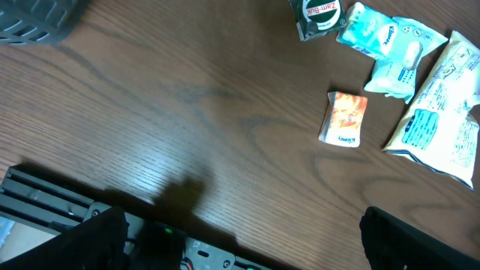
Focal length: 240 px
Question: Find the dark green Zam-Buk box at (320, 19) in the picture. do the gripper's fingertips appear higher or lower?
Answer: Lower.

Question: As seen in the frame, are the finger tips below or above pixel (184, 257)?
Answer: Above.

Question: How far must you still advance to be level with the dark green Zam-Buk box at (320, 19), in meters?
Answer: Roughly 0.294 meters.

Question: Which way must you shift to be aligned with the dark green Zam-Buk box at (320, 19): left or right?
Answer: Right.

